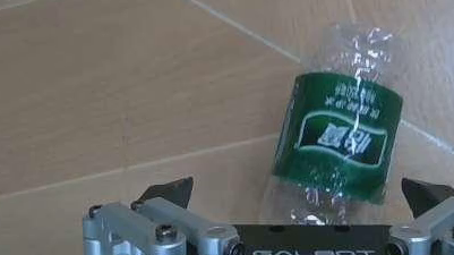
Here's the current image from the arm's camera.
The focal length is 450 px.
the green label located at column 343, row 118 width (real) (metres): 0.054
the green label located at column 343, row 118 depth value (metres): 0.211
